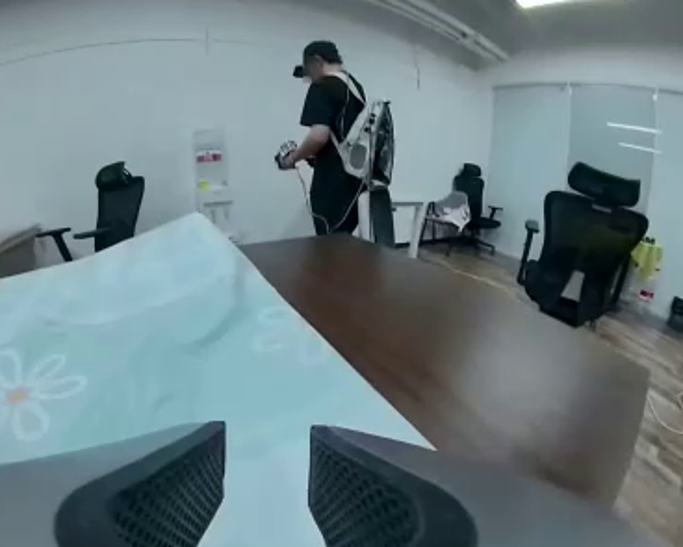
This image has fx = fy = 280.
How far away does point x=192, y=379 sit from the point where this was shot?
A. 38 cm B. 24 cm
B.
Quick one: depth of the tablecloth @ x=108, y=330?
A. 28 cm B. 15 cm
A.
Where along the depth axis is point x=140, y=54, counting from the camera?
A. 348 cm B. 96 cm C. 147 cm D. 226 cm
C.
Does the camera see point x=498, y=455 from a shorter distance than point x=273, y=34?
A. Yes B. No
A.
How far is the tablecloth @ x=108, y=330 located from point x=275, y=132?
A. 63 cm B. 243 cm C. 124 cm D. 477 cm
B.
